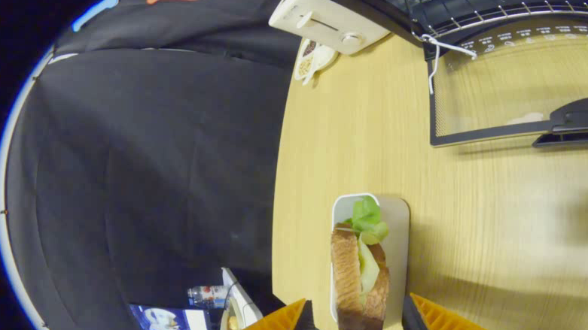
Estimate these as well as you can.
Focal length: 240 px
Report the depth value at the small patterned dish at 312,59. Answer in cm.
Approximately 44.4 centimetres
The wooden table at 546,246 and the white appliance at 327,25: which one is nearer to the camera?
The wooden table
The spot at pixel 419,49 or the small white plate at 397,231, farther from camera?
The spot at pixel 419,49
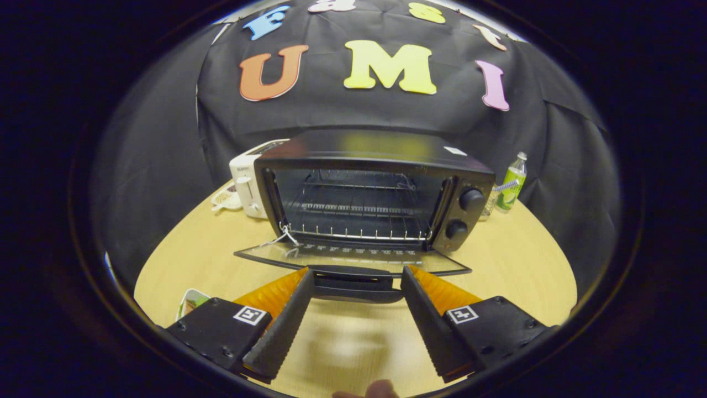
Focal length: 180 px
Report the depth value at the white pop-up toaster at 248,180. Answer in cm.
Approximately 30.0 centimetres
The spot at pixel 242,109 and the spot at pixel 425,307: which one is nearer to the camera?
The spot at pixel 425,307
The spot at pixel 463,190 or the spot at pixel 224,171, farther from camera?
The spot at pixel 224,171
